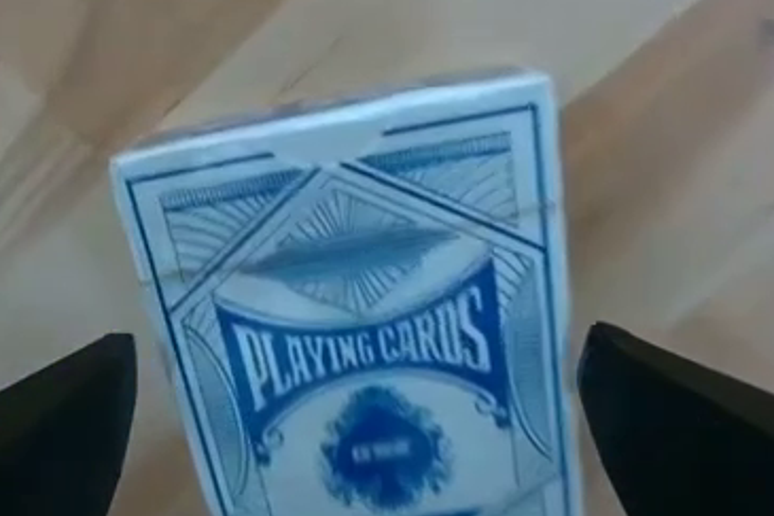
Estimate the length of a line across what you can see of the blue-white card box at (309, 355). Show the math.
Physical size ≈ 6.2 cm
Edge pixels: (170, 373), (566, 324)
Size in the image = √((566 - 170)² + (373 - 324)²) = 399 px
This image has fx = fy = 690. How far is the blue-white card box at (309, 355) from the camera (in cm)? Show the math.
Depth = focal length · physical size / size in the image = 690 · 6.2 / 399 = 10.7 cm
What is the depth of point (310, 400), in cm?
11.0
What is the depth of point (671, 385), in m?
0.084
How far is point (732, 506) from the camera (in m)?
0.074
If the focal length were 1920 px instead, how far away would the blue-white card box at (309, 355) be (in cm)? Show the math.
Depth = focal length · physical size / size in the image = 1920 · 6.2 / 399 = 29.8 cm
